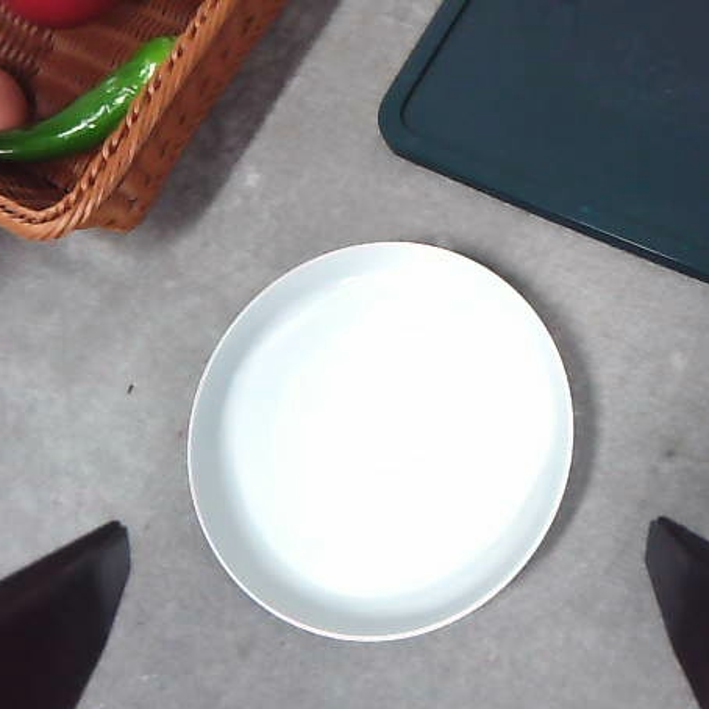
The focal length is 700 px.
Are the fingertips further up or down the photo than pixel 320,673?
up
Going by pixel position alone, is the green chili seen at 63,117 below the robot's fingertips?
no
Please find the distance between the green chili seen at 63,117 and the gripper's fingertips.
15.1 in
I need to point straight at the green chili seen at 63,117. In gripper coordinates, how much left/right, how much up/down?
left: 7.3 in, up: 2.4 in
